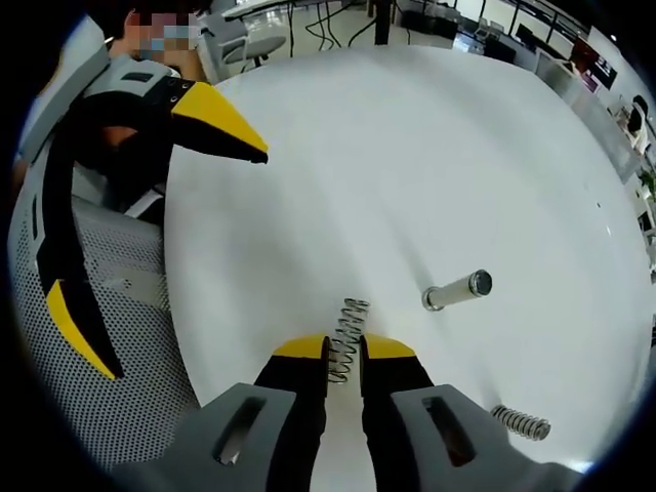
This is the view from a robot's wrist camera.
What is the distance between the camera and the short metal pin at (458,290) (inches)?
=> 3.5 inches
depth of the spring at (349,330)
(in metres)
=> 0.121 metres
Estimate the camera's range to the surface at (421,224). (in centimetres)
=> 14.8 centimetres
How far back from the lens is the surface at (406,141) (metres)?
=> 0.181 metres
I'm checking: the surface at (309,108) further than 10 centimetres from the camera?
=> yes
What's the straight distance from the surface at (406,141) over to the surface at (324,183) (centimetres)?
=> 9.0 centimetres
